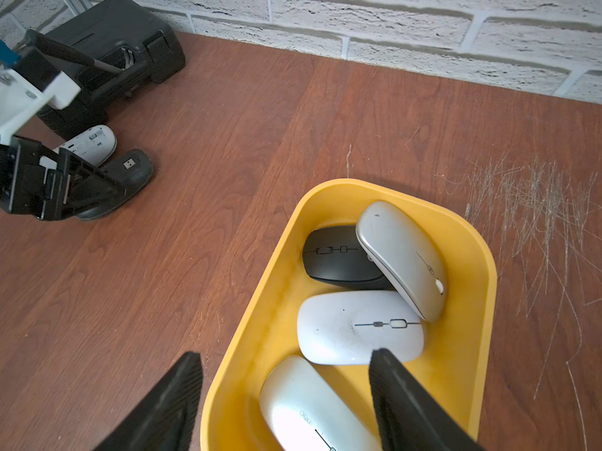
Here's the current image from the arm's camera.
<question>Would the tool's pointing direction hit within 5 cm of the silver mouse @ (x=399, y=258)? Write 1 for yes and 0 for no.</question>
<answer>0</answer>
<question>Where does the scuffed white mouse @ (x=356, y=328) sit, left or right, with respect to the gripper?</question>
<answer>right</answer>
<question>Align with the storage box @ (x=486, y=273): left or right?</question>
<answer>right</answer>
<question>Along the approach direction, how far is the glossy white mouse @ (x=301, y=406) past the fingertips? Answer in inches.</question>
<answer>2.3</answer>
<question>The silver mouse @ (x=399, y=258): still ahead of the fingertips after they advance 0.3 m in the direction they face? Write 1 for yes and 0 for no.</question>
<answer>0</answer>
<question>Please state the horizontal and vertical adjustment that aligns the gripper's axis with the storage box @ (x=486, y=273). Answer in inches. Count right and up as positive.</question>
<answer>5.9, -1.2</answer>
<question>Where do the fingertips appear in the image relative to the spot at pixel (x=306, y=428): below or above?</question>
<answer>above</answer>
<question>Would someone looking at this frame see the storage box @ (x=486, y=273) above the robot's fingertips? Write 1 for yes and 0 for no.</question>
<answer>1</answer>
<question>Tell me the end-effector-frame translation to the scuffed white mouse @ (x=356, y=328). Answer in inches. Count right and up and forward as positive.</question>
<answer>2.3, -3.5, 3.8</answer>
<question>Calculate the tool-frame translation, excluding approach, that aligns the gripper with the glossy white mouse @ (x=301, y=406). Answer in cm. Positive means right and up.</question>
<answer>1.1, -12.7</answer>
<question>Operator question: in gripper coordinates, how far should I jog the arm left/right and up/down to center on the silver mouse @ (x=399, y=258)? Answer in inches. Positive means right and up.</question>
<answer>3.6, -1.2</answer>
